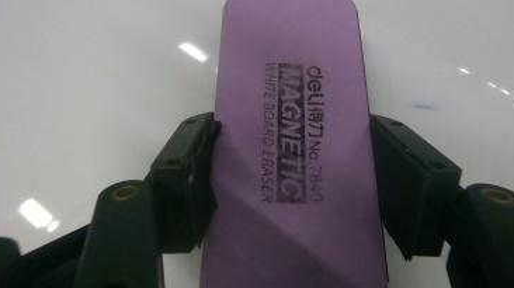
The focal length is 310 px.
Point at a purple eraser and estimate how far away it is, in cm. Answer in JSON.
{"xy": [294, 239], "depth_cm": 7.6}
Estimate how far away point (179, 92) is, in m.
0.13
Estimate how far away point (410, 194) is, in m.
0.07
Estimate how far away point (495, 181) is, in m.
0.12
